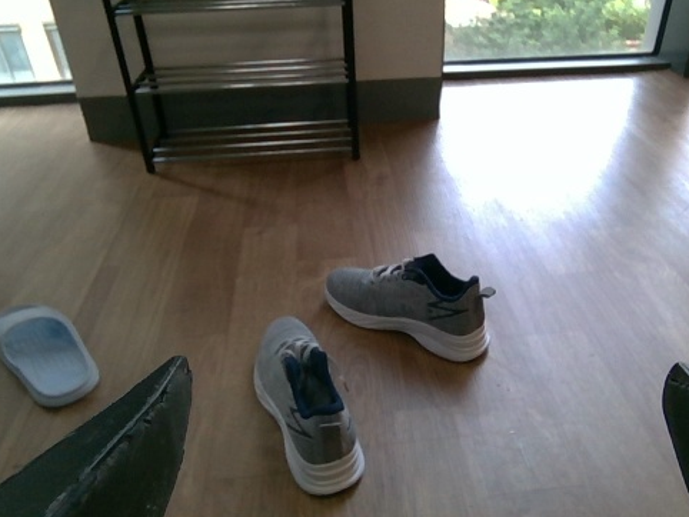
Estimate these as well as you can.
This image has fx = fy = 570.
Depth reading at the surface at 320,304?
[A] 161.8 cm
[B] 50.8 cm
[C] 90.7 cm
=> [C] 90.7 cm
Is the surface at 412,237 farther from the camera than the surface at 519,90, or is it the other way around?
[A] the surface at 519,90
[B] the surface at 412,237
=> [A] the surface at 519,90
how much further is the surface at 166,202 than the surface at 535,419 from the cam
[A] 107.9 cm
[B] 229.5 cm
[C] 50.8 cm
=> [C] 50.8 cm
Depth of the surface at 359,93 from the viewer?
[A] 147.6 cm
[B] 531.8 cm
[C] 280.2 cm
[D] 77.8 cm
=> [A] 147.6 cm
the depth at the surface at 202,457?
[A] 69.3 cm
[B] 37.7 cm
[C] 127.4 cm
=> [A] 69.3 cm
